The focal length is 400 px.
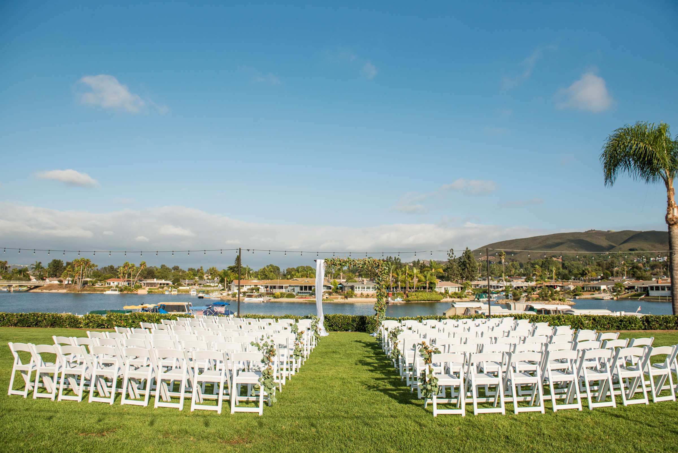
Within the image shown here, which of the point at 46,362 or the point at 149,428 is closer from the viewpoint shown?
the point at 149,428

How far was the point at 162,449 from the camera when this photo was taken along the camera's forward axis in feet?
13.5

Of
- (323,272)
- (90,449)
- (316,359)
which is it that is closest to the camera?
(90,449)

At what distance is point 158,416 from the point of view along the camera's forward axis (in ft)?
16.7

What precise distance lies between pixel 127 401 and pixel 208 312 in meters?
23.9

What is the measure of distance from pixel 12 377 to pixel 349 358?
6622 millimetres

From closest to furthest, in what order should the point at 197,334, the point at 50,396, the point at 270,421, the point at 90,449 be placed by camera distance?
the point at 90,449 → the point at 270,421 → the point at 50,396 → the point at 197,334

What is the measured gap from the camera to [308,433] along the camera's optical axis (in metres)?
4.55

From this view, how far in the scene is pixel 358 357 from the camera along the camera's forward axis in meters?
10.2

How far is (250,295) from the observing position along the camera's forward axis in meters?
74.3

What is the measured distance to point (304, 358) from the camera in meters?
9.69

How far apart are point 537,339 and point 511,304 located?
149 ft

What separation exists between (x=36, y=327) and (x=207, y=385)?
14.8 metres

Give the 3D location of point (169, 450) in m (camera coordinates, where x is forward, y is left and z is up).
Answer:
(4.08, 1.71, -2.26)

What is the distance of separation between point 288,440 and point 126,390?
3.27 m

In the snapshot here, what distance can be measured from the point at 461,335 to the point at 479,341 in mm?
764

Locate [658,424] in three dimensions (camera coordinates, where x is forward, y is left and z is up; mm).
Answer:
(4766, -3765, -2336)

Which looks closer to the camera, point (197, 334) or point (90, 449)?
point (90, 449)

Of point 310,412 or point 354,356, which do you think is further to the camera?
point 354,356

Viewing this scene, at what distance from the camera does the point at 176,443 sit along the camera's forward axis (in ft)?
13.9

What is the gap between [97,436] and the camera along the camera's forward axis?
434cm

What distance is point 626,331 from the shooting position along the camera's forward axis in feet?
52.4

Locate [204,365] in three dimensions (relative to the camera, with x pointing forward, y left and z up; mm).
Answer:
(6602, 2205, -2272)
